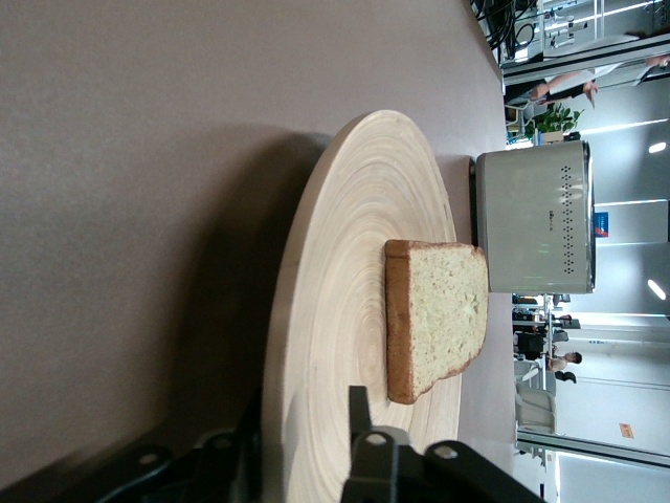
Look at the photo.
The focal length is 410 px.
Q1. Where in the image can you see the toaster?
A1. (534, 220)

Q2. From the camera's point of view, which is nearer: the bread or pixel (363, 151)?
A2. pixel (363, 151)

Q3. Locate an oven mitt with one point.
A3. not in this picture

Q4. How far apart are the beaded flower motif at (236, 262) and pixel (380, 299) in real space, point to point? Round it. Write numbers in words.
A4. no beaded flower motif visible

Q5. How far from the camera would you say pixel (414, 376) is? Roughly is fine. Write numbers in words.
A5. two hundred fifty-eight millimetres

